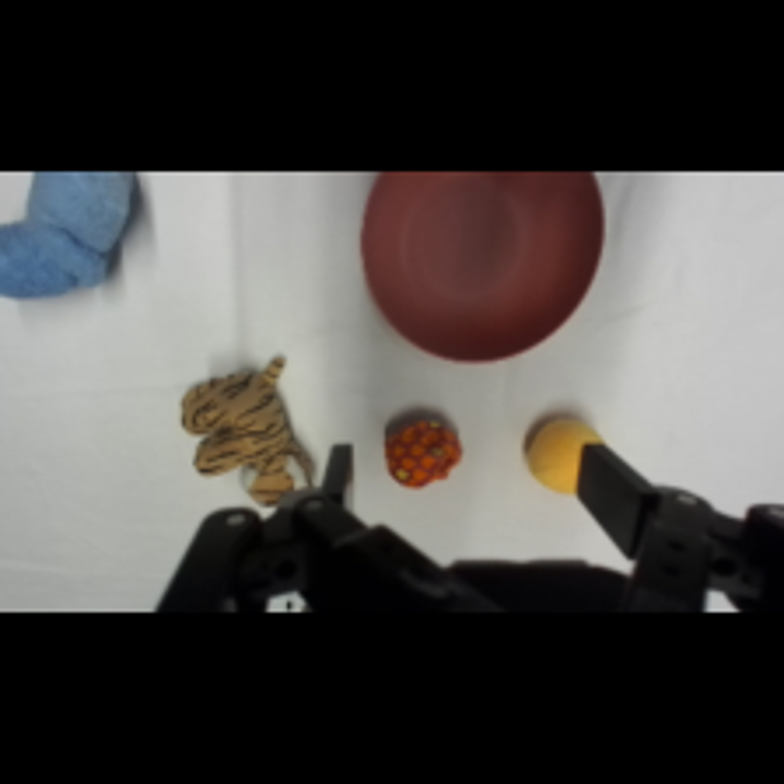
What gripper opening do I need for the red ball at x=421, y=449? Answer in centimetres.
~6.6 cm.
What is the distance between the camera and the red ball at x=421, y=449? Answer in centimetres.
~37.6 cm.
